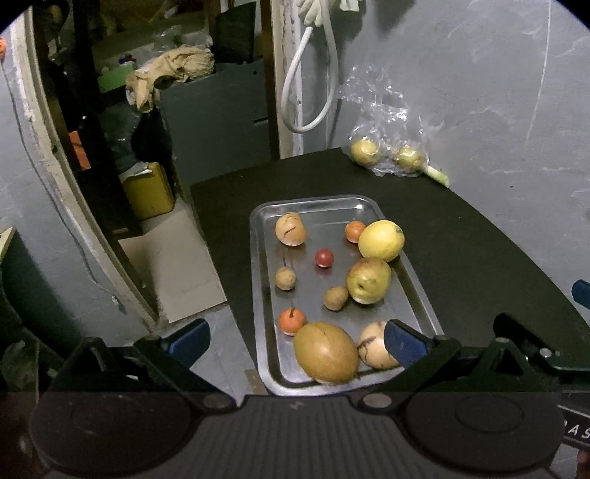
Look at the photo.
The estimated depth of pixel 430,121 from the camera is 47.0 cm.
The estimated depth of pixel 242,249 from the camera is 38.6 cm.
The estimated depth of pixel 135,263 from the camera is 135.4 cm.
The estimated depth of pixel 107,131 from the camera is 119.2 cm.
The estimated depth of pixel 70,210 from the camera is 59.0 cm.
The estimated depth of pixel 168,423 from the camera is 4.7 cm.
